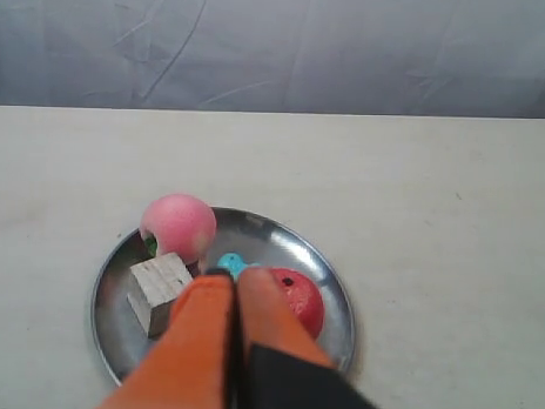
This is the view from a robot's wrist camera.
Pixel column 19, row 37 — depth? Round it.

The depth is 83 centimetres.

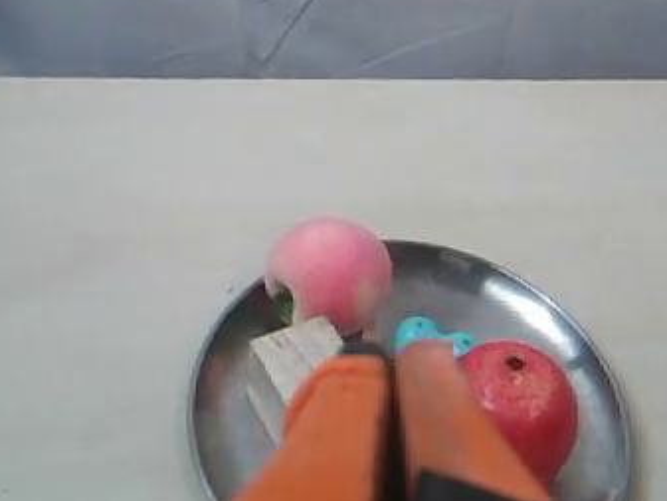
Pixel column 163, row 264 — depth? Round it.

The depth is 67 centimetres.

